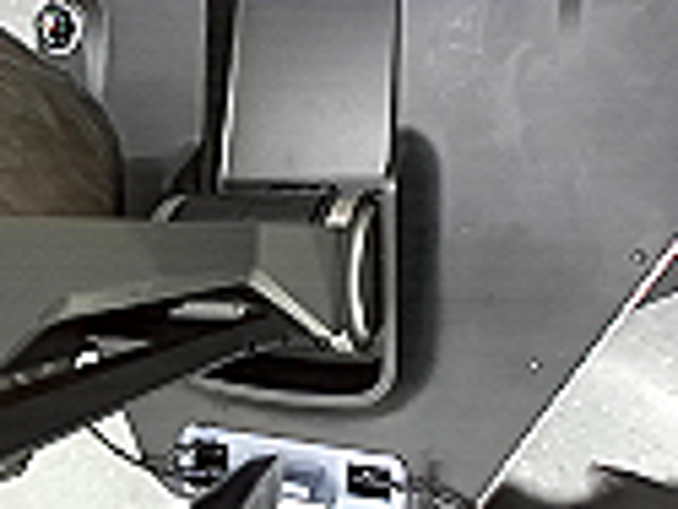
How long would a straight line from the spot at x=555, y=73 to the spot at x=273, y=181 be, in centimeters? 26.5 cm
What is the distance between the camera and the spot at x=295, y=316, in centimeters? 28.9 cm
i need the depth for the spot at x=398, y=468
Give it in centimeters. 39.2 cm
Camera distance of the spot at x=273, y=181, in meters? 0.481 m
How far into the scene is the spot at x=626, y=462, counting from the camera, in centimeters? 64.1 cm
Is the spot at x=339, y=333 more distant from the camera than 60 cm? No
